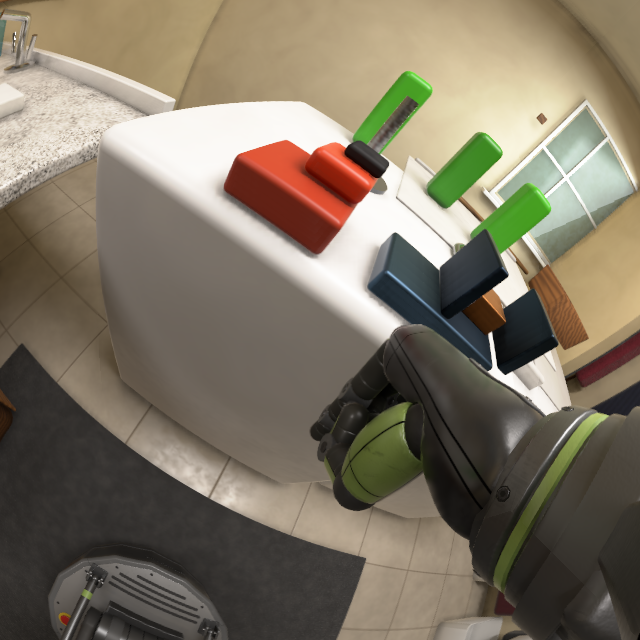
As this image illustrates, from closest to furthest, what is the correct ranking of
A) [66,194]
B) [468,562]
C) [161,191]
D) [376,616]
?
1. [161,191]
2. [376,616]
3. [66,194]
4. [468,562]

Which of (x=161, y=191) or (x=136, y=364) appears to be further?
(x=136, y=364)

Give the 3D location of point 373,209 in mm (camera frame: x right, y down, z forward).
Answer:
(90, -186, 444)

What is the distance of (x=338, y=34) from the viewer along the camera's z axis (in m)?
1.197

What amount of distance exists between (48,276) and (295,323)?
1.313m

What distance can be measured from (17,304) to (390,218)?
4.703 ft

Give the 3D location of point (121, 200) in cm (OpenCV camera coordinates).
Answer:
(-26.3, -15.8, 28.6)

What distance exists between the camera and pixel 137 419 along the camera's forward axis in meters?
0.840

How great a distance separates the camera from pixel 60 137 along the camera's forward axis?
260 mm

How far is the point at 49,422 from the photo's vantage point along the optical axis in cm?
61.4

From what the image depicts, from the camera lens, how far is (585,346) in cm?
114.1

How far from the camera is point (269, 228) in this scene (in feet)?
0.912

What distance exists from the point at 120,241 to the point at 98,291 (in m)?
0.923

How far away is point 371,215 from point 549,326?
12.17 inches

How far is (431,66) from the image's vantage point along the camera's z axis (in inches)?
46.92

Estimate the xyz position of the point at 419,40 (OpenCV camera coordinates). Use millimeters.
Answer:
(636, -1786, 1085)

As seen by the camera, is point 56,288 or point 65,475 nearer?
point 65,475

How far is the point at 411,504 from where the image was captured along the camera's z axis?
93.9 centimetres

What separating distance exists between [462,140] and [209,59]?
2.074m

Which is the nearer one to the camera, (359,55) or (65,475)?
(65,475)

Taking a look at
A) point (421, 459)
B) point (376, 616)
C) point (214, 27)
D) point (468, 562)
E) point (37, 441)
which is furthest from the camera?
point (214, 27)

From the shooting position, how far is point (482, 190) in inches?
62.45

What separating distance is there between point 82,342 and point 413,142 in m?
2.195
